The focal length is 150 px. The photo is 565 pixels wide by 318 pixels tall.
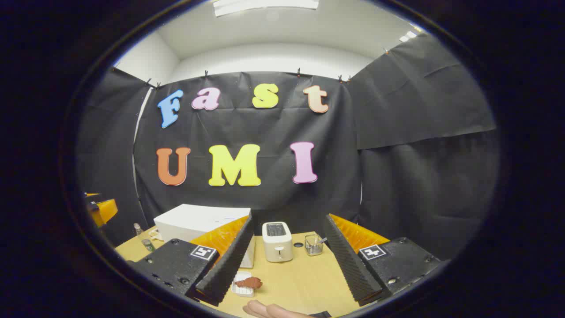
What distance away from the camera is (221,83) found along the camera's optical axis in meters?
0.895

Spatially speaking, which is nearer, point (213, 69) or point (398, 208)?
point (398, 208)

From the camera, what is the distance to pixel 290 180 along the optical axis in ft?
3.019

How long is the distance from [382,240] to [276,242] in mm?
520

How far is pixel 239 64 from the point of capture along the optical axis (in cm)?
99.3

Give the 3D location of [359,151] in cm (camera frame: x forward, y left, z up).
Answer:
(97.0, -57.5, 9.6)

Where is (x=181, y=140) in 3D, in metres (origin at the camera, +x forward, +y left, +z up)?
(0.801, 0.729, 0.174)

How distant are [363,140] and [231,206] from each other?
1.067 m

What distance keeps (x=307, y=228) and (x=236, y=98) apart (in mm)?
1198

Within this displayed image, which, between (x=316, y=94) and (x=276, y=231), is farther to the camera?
(x=316, y=94)

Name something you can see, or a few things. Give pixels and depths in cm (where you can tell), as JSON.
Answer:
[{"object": "small white dish", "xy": [240, 290]}, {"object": "microwave", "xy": [198, 223], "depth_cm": 44.2}, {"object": "small wire holder", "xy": [313, 244]}, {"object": "white toaster", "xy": [276, 241], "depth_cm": 49.0}, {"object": "small bottle", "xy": [139, 232]}]

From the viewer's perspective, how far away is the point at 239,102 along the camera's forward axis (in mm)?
911

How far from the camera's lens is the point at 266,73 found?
0.949m

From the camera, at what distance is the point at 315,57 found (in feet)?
3.562

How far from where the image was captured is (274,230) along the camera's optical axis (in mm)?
605

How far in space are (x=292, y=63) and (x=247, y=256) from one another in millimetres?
1640

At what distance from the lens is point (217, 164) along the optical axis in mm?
858

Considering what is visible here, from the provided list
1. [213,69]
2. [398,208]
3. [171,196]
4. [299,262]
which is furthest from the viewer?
[213,69]
